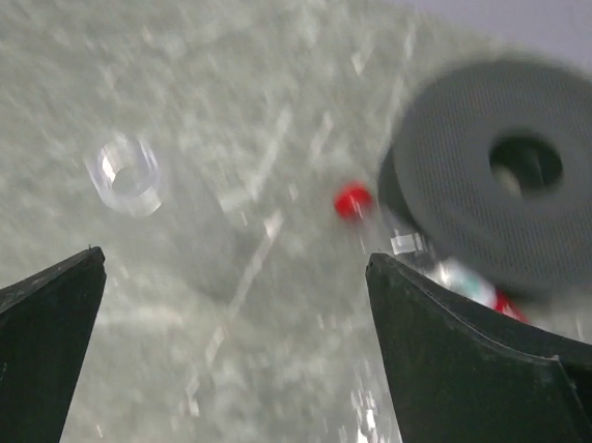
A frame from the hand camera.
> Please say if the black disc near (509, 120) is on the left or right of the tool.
Right
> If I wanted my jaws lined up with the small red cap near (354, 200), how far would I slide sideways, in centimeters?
Right 9.2 cm
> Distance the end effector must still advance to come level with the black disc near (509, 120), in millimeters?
Around 199 mm
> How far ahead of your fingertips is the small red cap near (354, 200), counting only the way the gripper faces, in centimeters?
Around 16.5 cm
